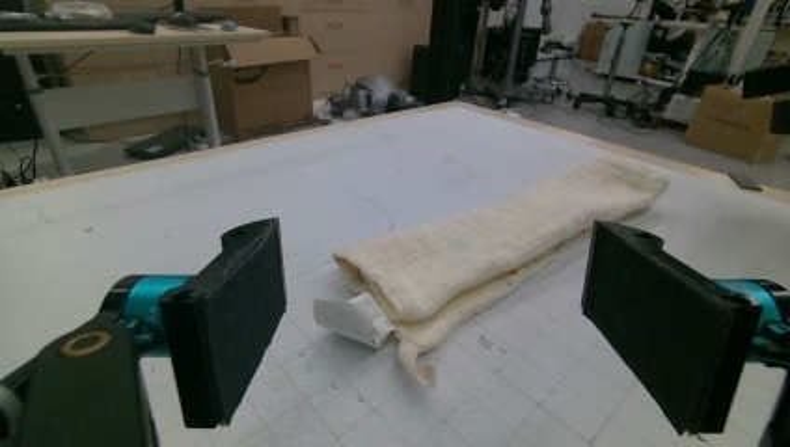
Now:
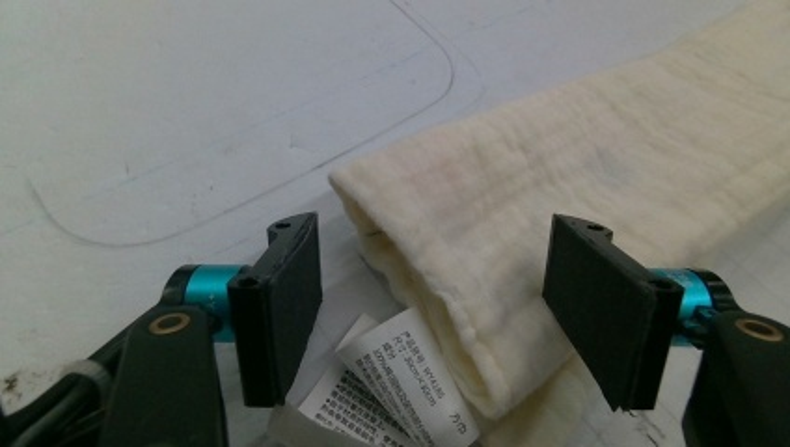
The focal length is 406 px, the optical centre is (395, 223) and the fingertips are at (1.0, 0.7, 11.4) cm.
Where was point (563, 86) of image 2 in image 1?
[441, 219]
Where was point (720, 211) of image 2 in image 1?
[505, 252]
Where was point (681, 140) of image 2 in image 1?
[493, 232]
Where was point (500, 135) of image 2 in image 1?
[407, 236]
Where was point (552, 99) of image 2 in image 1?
[434, 223]
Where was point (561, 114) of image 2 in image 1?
[438, 228]
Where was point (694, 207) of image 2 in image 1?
[494, 252]
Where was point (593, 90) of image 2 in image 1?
[455, 219]
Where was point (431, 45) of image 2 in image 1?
[381, 213]
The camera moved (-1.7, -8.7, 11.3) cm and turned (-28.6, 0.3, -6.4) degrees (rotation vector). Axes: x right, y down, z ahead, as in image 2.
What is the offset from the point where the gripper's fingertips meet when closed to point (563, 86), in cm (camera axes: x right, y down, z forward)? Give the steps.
In image 1: (441, 219)
Lens distortion: small
With the camera's turn undone = (441, 219) rotated by (28.6, -0.3, 6.4) degrees = (458, 3)
Parallax in x = 458 - 563 = -105 px
Pixels from centre = 458 - 395 = 63 px
Depth = (focal length · move right - pixels from centre · move ahead) / parallax = (406 · (-1.7) - 63 · 11.3) / (-105) = (-690.2 - 711.9) / (-105) = -1402.1 / (-105) = 13.4 cm
Right of the camera = (x - centre x) · depth / focal length = (563 - 395) · 13.4 / 406 = 5.5 cm
Down from the camera = (y - centre y) · depth / focal length = (86 - 223) · 13.4 / 406 = -4.5 cm
Offset = (right, down, depth) - fingertips = (5.5, -4.5, 13.4) - (1.0, 0.7, 11.4) = (4.5, -5.2, 2.0) cm
Between the fingers? no
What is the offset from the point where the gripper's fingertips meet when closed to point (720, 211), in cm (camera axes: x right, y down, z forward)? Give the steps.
In image 1: (505, 252)
Lens distortion: small
With the camera's turn undone = (505, 252) rotated by (28.6, -0.3, 6.4) degrees = (520, 52)
Parallax in x = 520 - 720 = -200 px
Pixels from centre = 520 - 395 = 125 px
Depth = (focal length · move right - pixels from centre · move ahead) / parallax = (406 · (-1.7) - 125 · 11.3) / (-200) = (-690.2 - 1412.5) / (-200) = -2102.7 / (-200) = 10.5 cm
Right of the camera = (x - centre x) · depth / focal length = (720 - 395) · 10.5 / 406 = 8.4 cm
Down from the camera = (y - centre y) · depth / focal length = (211 - 223) · 10.5 / 406 = -0.3 cm
Offset = (right, down, depth) - fingertips = (8.4, -0.3, 10.5) - (1.0, 0.7, 11.4) = (7.4, -1.0, -0.9) cm
Between the fingers? no
